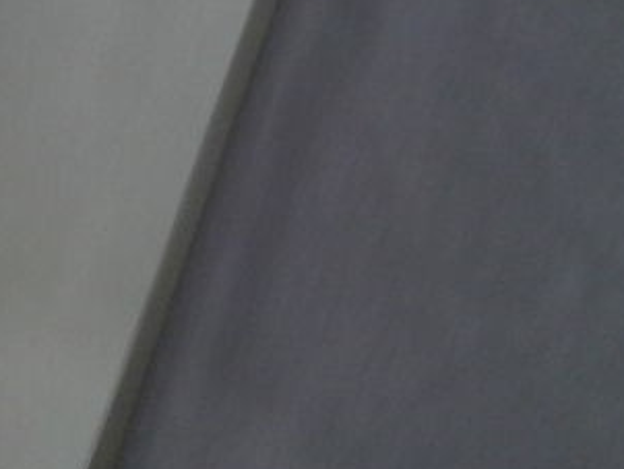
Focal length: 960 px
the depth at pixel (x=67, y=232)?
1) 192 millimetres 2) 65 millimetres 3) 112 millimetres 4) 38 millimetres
1) 192 millimetres
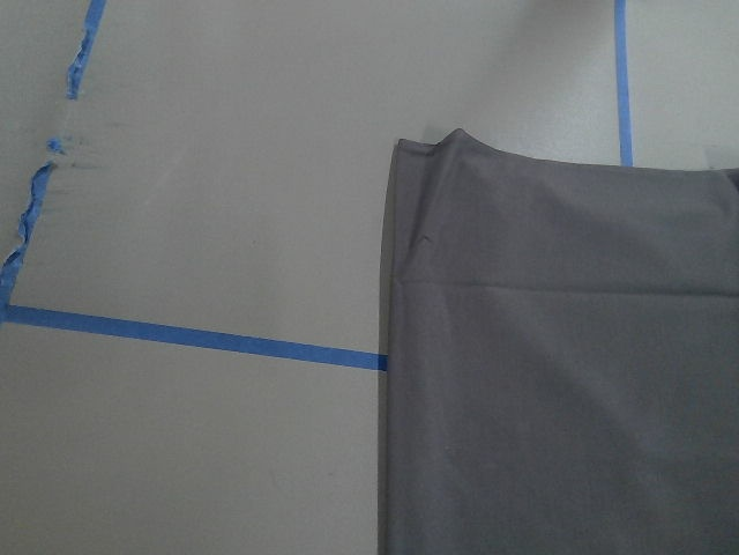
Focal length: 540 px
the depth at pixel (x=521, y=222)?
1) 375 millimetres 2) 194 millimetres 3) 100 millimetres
1) 375 millimetres
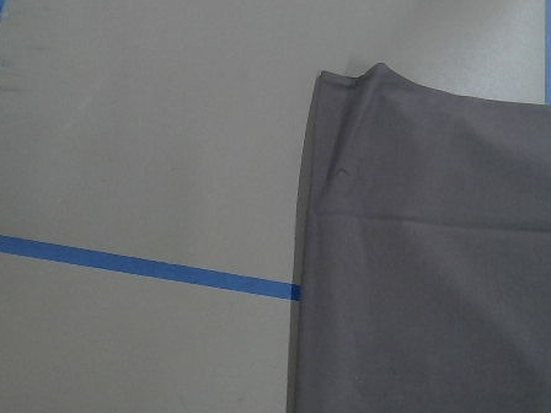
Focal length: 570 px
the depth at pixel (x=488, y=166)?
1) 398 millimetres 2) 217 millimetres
1) 398 millimetres
